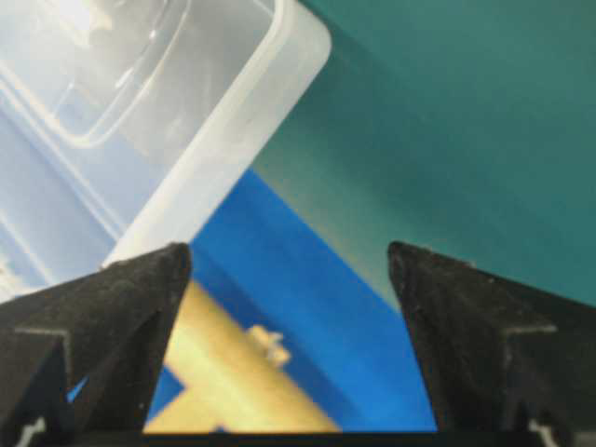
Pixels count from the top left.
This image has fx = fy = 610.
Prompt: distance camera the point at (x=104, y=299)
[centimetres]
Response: It's about 10.6 cm away.

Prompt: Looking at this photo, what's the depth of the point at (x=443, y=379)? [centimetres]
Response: That's 12.3 cm.

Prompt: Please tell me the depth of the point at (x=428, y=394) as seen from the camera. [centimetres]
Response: Roughly 12.9 cm.

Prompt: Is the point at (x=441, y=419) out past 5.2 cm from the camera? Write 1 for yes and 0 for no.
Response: 1

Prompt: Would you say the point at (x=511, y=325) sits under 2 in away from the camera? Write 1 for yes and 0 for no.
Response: 0

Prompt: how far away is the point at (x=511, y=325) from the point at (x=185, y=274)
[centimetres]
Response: Straight line: 8.4 cm.

